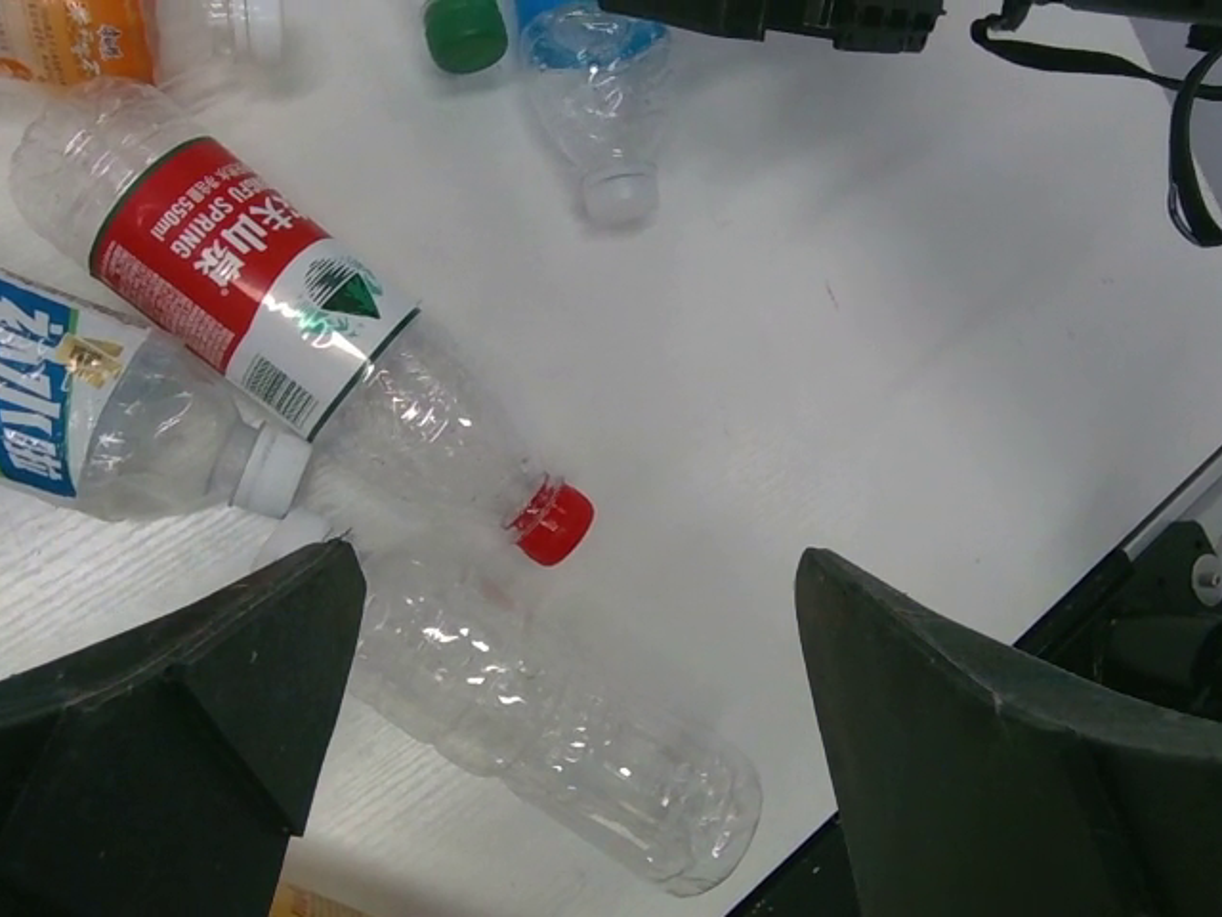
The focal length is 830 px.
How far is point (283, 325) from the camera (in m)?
0.270
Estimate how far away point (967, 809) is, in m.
0.077
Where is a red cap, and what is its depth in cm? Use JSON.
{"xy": [552, 524], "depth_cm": 31.8}
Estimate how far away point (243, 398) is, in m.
0.288
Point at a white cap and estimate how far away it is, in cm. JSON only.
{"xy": [277, 463], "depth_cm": 28.3}
